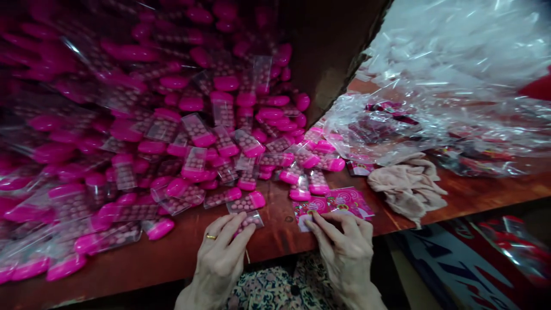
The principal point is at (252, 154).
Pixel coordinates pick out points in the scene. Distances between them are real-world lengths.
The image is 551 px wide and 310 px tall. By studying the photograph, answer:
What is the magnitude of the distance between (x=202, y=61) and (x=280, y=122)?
17.8 centimetres

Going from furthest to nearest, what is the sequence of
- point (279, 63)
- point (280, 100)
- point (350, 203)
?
point (350, 203), point (279, 63), point (280, 100)

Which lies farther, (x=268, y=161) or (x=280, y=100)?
(x=268, y=161)

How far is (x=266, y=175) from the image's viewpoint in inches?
11.16

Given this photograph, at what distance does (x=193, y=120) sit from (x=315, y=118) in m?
0.213

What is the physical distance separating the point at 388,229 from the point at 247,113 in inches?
14.60

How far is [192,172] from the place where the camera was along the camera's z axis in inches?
8.72

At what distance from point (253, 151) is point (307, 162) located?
115 mm

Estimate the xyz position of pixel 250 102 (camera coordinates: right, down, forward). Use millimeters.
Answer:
(-4, -111, 219)

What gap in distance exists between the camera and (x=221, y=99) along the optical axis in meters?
0.233

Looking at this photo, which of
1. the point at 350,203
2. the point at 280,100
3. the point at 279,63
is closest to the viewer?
the point at 280,100

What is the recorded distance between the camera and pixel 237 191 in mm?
260

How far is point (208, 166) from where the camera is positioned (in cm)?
25.8

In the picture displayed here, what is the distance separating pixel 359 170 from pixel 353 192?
64 mm

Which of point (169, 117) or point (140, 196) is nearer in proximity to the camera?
point (169, 117)

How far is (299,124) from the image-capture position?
0.842ft

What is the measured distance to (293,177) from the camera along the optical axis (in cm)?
27.4

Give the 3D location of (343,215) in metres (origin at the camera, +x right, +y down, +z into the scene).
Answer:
(0.149, 0.133, 0.222)

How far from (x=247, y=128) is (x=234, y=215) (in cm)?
20.0

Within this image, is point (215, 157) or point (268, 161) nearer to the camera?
point (215, 157)

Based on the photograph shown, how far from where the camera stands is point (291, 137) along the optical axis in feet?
0.915

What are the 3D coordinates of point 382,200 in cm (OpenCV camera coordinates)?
(25.9, 12.2, 27.0)

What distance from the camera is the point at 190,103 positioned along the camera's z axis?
0.218 m
